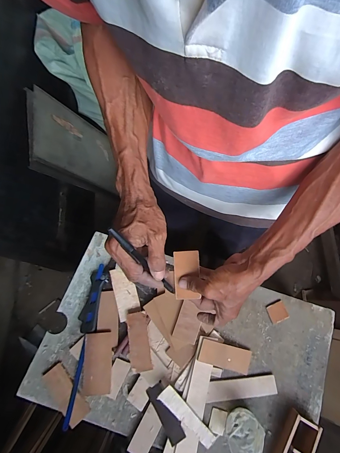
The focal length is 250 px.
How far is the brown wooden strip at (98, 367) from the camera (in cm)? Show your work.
Edge pixels: (98, 332), (96, 395)
Physical span ~ 12.6 cm
Span in pixels = sqrt((98 - 96)**2 + (395 - 332)**2) = 63 px
Depth = focal length * physical span / span in pixels = 250 * 12.6 / 63 = 50.0 cm
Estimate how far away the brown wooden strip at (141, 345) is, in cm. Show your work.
Edge pixels: (135, 311), (141, 372)
Physical span ~ 12.2 cm
Span in pixels = sqrt((141 - 135)**2 + (372 - 311)**2) = 61 px
Depth = focal length * physical span / span in pixels = 250 * 12.2 / 61 = 50.0 cm
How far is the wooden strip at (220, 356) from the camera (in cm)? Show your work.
Edge pixels: (200, 348), (250, 363)
Physical span ~ 10.4 cm
Span in pixels = sqrt((250 - 200)**2 + (363 - 348)**2) = 52 px
Depth = focal length * physical span / span in pixels = 250 * 10.4 / 52 = 50.0 cm
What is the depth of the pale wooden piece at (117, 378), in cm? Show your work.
Edge pixels: (124, 360), (107, 397)
Physical span ~ 8.0 cm
Span in pixels = sqrt((124 - 107)**2 + (397 - 360)**2) = 41 px
Depth = focal length * physical span / span in pixels = 250 * 8.0 / 41 = 48.8 cm
